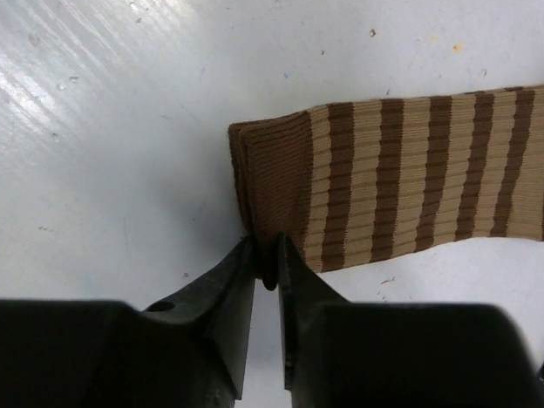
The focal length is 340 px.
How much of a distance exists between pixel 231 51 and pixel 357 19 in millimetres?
51

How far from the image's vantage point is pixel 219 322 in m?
0.067

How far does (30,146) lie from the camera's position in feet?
0.376

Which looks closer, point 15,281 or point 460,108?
point 15,281

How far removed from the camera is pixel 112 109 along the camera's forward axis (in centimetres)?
11.8

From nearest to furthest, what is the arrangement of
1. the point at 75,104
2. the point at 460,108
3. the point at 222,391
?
the point at 222,391, the point at 75,104, the point at 460,108

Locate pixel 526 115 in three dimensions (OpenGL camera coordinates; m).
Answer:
(0.126, 0.044, -0.165)

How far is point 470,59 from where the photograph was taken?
15.3cm

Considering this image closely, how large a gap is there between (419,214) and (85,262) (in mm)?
152

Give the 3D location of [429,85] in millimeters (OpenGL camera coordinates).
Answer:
(71, 53, -151)

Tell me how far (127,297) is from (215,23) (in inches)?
4.43

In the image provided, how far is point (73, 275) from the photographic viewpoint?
0.440 feet

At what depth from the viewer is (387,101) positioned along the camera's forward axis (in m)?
0.144

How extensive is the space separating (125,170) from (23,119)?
0.113 feet

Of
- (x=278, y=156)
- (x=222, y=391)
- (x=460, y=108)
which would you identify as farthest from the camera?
(x=460, y=108)

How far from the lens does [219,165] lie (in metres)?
0.136

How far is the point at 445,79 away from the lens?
0.153 meters

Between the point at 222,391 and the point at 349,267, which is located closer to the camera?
the point at 222,391

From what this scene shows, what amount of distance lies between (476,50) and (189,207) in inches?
5.72

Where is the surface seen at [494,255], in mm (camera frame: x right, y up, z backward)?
(136, -31, -205)

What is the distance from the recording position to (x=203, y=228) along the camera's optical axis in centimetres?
14.3

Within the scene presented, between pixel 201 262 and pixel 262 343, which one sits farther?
pixel 262 343

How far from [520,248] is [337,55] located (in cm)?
17.3
